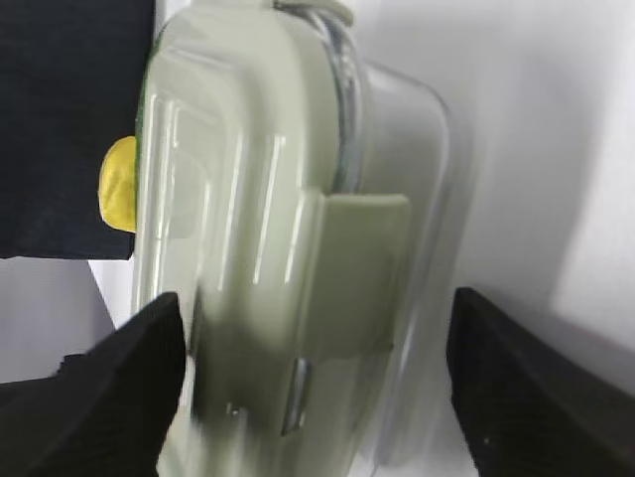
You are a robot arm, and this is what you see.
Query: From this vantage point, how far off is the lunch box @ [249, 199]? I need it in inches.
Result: About 3.8 in.
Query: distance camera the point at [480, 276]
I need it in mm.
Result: About 125 mm.
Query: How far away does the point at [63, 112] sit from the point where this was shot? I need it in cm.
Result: About 35.5 cm.
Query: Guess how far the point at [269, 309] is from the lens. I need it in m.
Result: About 0.097 m.
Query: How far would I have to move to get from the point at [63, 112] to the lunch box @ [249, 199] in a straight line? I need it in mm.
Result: About 318 mm.
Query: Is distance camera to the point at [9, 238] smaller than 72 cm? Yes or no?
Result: Yes.
